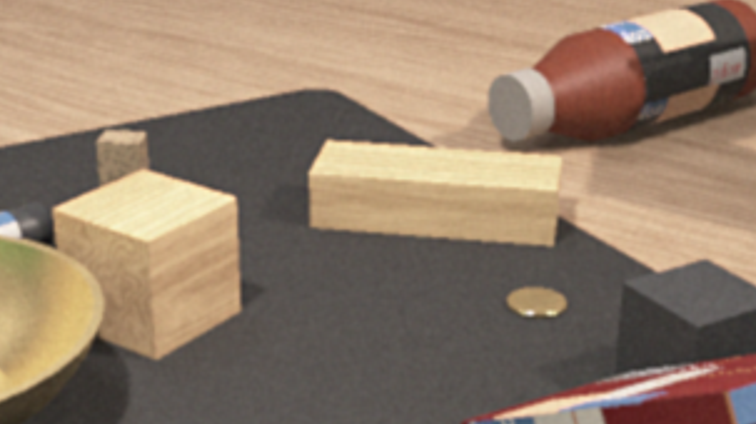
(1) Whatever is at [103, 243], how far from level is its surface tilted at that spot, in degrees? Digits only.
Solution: 89
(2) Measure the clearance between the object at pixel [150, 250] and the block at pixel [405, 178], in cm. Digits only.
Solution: 7
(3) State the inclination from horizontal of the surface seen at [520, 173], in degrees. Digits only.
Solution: 0
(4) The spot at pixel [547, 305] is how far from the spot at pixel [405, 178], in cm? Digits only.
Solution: 9
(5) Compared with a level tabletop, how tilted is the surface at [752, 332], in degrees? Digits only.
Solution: 90
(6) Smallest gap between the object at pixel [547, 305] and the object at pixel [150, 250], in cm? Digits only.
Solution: 10
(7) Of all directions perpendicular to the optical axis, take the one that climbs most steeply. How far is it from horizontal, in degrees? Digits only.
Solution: 66
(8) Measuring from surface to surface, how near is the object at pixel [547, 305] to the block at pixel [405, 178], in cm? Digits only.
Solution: 4
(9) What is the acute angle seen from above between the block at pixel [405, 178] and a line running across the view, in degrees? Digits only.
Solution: 9
